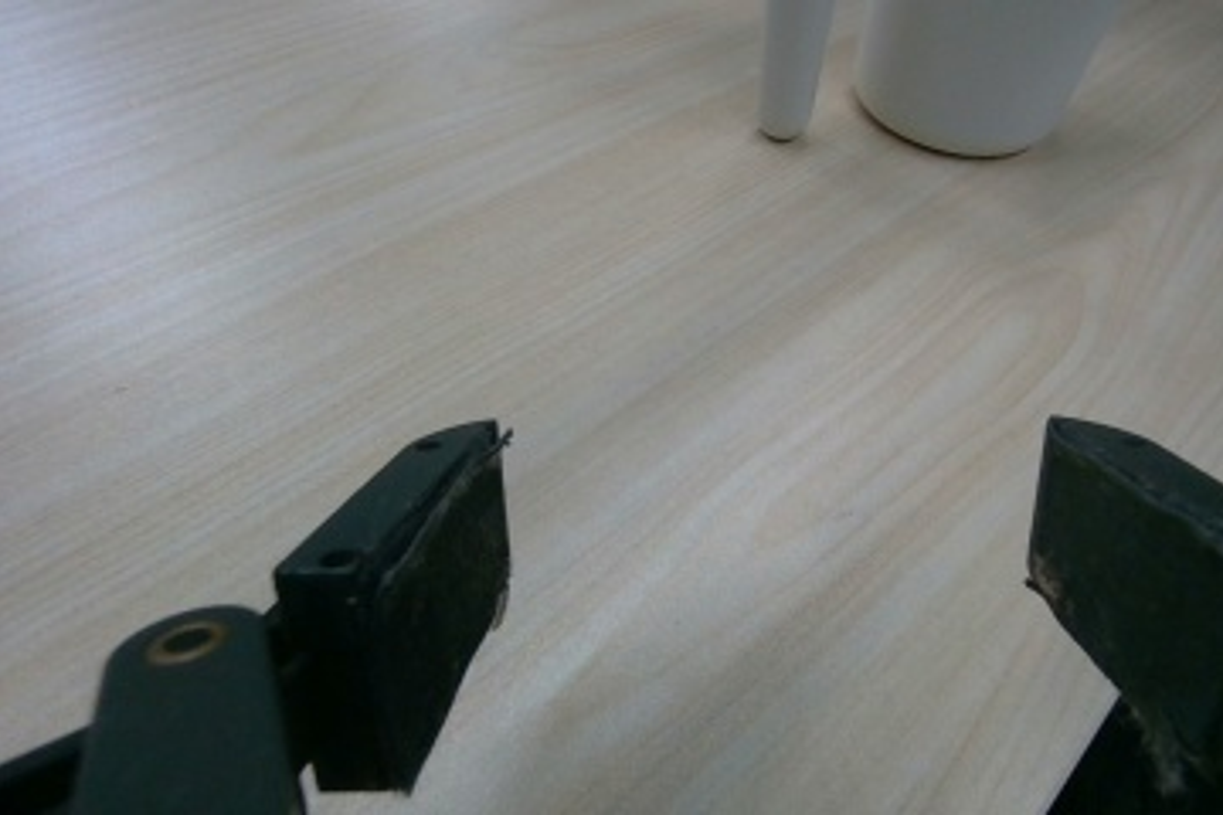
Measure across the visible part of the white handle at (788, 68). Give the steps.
Actual size ≈ 1.7 cm
Edge pixels: (766, 67), (820, 70)
Apparent size = √((820 - 766)² + (70 - 67)²) = 54 px
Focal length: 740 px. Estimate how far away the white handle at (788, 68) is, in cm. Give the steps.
Distance from the camera = focal length × actual size / apparent size = 740 × 1.7 / 54 = 23.3 cm
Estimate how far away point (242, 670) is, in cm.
5.7
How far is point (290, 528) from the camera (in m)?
0.137
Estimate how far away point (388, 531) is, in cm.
6.7
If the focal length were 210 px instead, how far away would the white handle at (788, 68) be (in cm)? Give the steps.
Distance from the camera = focal length × actual size / apparent size = 210 × 1.7 / 54 = 6.6 cm
